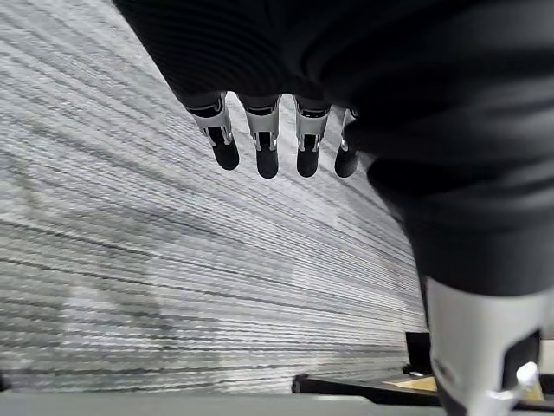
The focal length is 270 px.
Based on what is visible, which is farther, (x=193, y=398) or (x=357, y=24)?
(x=193, y=398)

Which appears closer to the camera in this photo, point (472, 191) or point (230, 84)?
point (472, 191)

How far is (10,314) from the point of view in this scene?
0.200 m

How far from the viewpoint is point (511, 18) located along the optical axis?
0.123 feet

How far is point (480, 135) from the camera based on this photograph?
46 millimetres

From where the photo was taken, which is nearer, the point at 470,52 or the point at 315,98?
the point at 470,52

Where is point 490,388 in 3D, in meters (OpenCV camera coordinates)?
(0.051, 0.041, 0.067)

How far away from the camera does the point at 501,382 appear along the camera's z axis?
0.214ft

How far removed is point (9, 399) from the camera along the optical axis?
0.121m

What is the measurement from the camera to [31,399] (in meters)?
0.125

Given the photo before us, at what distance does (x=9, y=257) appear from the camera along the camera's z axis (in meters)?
0.207

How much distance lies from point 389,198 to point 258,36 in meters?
0.050

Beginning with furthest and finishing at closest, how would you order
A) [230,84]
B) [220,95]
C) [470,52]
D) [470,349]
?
[220,95], [230,84], [470,349], [470,52]

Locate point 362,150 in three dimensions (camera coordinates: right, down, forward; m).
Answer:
(0.020, -0.018, 0.068)

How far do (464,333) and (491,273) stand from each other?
0.018m

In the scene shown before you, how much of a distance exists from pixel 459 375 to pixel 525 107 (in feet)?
0.210

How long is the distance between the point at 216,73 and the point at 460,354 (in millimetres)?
100

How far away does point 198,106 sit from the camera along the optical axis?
4.83 inches

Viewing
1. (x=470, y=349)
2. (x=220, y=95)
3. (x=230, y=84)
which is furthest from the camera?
(x=220, y=95)

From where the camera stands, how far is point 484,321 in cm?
6.0

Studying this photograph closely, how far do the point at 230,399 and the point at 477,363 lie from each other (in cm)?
13.5

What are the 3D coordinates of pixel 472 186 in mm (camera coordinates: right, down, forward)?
(35, -7, 50)

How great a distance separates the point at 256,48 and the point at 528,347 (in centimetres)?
9.5
